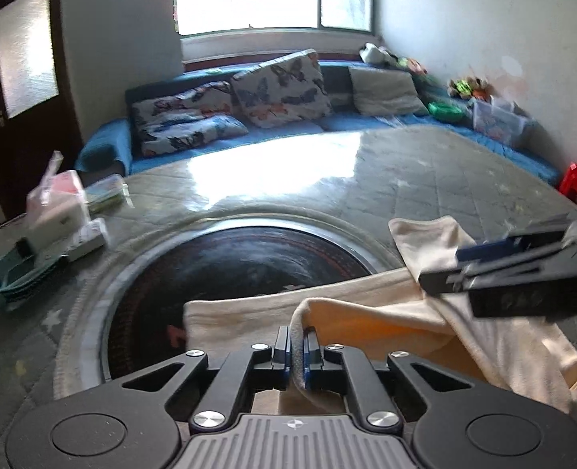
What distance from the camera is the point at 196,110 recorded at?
5.329 ft

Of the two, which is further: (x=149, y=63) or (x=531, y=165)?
(x=149, y=63)

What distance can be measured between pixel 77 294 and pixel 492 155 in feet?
2.403

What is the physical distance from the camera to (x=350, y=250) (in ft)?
0.902

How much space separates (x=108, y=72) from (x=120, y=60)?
0.349 feet

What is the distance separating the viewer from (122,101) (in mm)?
1587

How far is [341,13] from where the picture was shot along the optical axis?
8.141 feet

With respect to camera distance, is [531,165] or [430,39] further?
[430,39]

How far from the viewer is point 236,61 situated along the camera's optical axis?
1.999 meters

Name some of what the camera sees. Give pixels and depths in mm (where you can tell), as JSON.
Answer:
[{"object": "grey-green quilted table cover", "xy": [435, 179], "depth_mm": 396}, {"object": "cream garment", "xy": [375, 300]}, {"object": "blue sofa", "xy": [106, 151], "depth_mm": 1057}]

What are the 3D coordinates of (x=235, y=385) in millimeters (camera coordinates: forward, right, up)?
(73, -15, -41)

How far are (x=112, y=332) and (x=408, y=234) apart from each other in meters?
0.283

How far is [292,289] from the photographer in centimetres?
24.0

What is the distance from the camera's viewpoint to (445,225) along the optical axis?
0.276m

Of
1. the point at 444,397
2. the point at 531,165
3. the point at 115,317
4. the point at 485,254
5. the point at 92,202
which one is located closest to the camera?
the point at 444,397

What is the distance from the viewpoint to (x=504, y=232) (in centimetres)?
29.1

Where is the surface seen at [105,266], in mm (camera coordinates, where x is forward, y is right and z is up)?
(264, -189, -29)

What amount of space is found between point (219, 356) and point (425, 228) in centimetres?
22.6
